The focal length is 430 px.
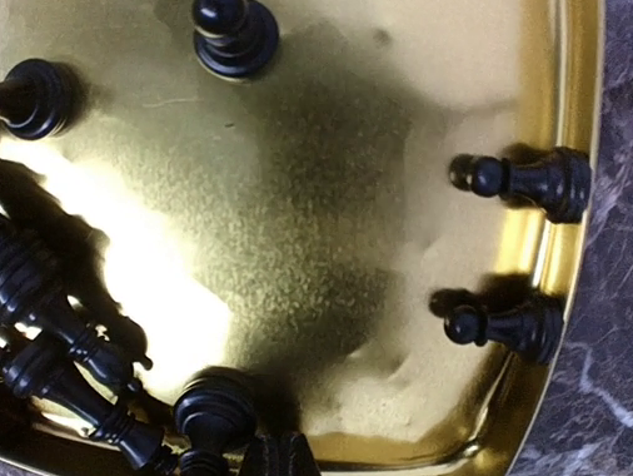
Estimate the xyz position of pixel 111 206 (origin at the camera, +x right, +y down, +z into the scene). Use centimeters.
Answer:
(-4.3, -0.7, 8.4)

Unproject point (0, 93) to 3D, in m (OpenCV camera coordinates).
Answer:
(-0.062, -0.029, 0.065)

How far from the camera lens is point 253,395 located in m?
0.10

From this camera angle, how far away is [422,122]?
0.08 meters

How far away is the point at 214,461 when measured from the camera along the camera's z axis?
0.262 ft

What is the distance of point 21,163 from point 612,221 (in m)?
0.14

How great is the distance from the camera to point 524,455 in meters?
0.11

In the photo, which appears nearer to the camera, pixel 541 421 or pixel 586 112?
pixel 586 112

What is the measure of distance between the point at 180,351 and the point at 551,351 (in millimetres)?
83

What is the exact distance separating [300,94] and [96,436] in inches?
3.44

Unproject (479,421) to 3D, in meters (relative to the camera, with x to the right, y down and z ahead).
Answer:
(0.044, 0.048, 0.101)

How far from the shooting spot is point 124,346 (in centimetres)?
9.0

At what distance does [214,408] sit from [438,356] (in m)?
0.05

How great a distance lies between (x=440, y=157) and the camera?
86 millimetres

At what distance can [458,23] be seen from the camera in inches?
3.13

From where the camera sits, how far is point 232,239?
8.7 centimetres

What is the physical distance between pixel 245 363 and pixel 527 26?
99 mm

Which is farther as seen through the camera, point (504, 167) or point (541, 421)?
point (541, 421)

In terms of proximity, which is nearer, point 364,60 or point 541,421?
point 364,60

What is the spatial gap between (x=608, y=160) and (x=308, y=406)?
3.72 inches

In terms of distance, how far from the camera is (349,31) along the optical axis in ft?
0.26
